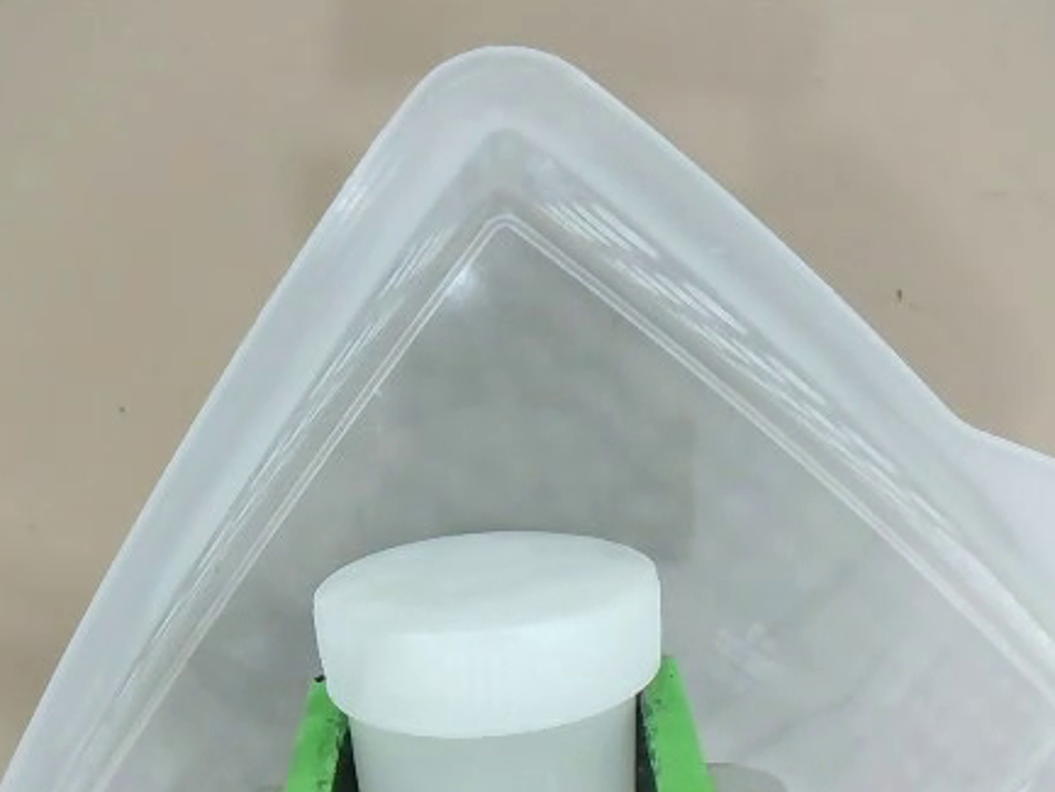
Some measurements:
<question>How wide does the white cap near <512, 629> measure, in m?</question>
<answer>0.048 metres.</answer>
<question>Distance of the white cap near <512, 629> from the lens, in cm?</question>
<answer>11.1 centimetres.</answer>
